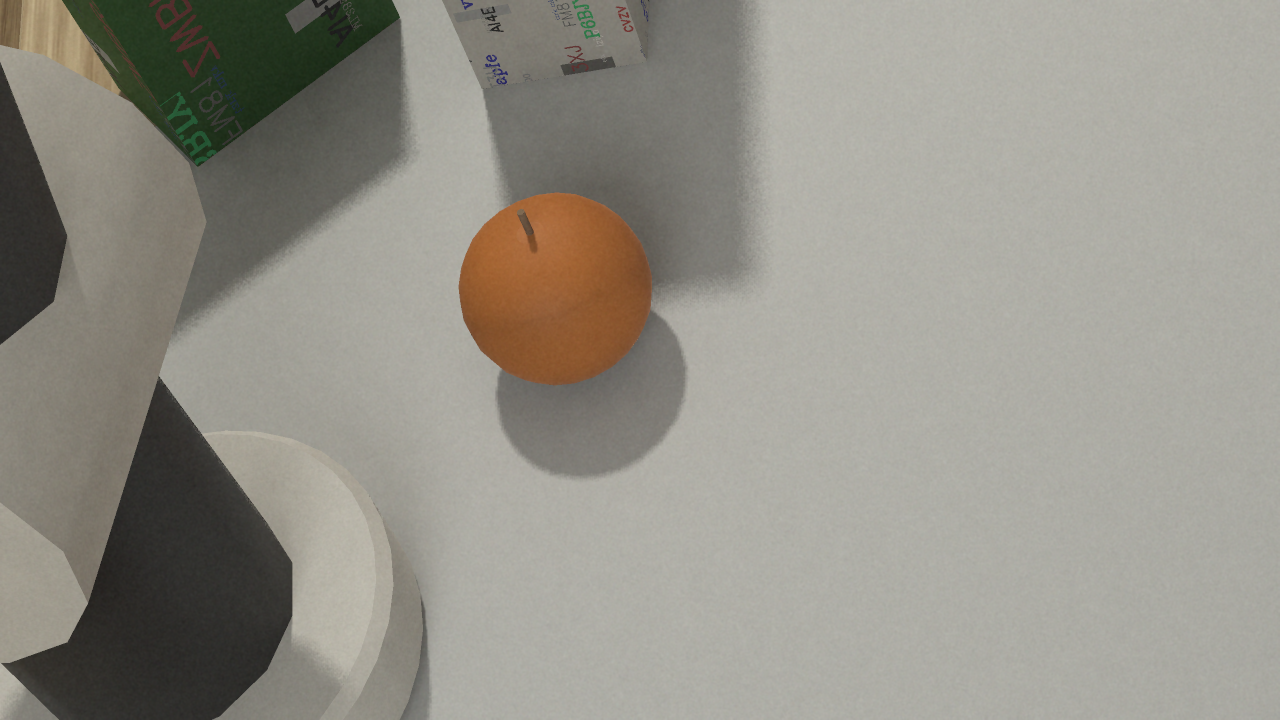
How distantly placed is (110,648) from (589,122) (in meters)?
0.286

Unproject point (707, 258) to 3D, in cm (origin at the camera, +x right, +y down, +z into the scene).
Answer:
(2.3, -3.5, 71.1)

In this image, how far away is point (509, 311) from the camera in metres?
0.654

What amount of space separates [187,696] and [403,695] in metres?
0.067

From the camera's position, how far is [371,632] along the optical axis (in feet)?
2.010

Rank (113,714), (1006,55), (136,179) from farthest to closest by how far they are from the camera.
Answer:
1. (1006,55)
2. (113,714)
3. (136,179)

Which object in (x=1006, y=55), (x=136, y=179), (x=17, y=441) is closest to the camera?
(x=17, y=441)

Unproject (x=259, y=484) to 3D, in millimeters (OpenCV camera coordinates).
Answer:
(-120, 39, 656)

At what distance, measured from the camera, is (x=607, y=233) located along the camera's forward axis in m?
0.661

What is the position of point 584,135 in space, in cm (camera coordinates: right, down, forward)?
(-2.0, -8.2, 76.1)

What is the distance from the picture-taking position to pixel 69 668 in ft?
1.880

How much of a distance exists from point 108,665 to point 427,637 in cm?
10.9

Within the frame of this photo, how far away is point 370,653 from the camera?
61.0cm

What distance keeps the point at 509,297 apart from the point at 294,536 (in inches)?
3.91

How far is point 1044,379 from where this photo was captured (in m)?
0.647

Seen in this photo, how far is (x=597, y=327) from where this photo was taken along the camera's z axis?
65.6 centimetres

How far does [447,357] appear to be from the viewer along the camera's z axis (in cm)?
71.4

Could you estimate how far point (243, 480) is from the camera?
0.658 m

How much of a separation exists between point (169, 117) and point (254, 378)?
4.62 inches

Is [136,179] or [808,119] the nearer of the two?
[136,179]

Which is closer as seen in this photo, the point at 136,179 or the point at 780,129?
the point at 136,179

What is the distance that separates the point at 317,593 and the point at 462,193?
19.0 cm
